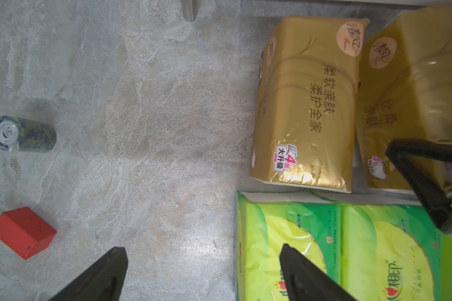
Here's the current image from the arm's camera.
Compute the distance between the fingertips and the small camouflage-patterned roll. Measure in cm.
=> 24.5 cm.
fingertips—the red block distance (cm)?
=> 25.7 cm.
